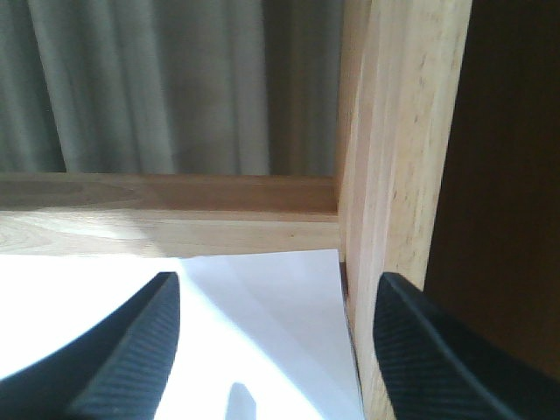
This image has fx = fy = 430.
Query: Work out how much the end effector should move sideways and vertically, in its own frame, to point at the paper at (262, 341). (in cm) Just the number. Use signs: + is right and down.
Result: [-0.9, 10.3]
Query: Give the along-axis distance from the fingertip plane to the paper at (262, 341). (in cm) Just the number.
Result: 10.9
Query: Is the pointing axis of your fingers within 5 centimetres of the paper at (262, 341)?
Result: no
